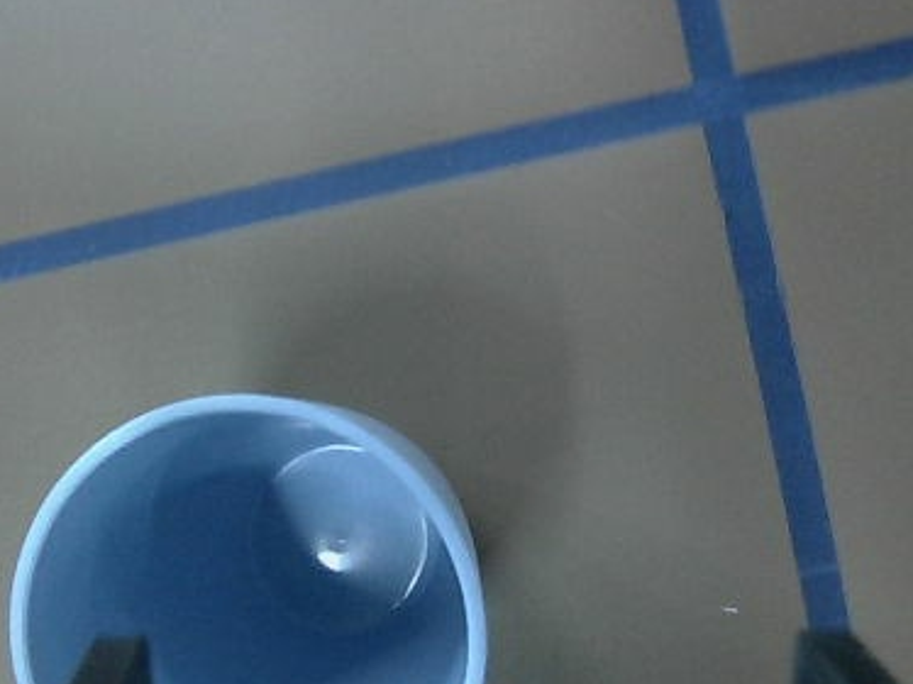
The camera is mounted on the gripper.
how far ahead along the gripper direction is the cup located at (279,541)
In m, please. 0.124 m from the fingertips.
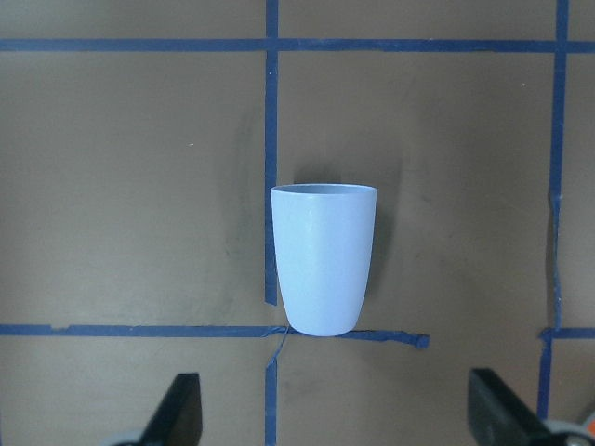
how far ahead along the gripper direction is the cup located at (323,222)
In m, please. 0.133 m from the fingertips.
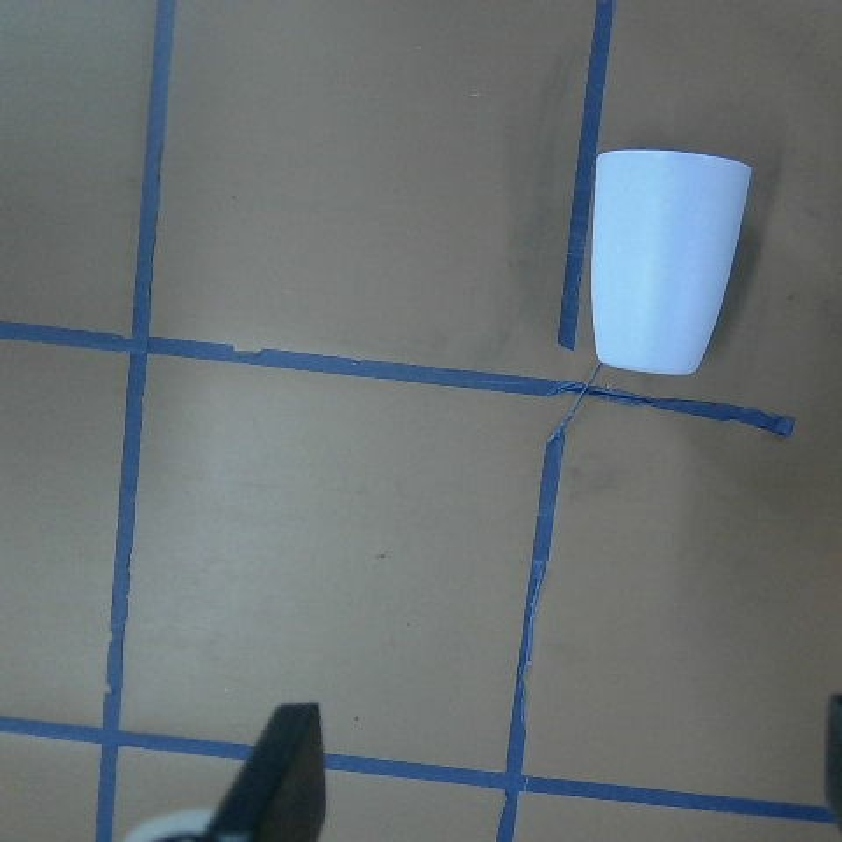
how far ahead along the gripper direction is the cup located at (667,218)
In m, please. 0.245 m from the fingertips.
